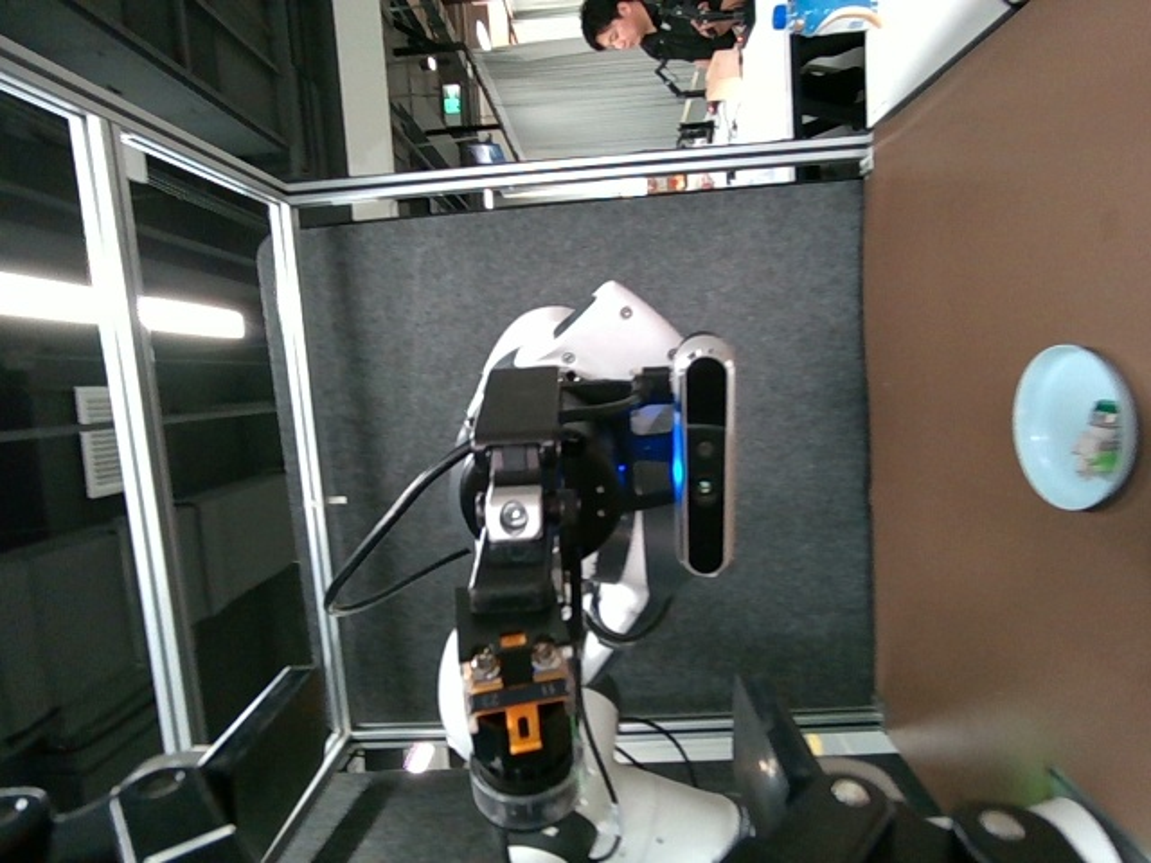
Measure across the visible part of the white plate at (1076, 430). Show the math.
Real span ≈ 18.1 cm
Edges: (1075, 346), (1075, 509)
Span in pixels = 509 - 346 = 163 px
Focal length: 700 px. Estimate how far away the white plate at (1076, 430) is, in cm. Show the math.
Distance from the camera = focal length * real span / span in pixels = 700 * 18.1 / 163 = 77.7 cm
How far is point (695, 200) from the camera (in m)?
1.426
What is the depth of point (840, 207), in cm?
140.5
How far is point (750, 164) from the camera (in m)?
1.381
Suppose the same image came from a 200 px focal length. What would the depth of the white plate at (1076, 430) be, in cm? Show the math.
Distance from the camera = focal length * real span / span in pixels = 200 * 18.1 / 163 = 22.2 cm
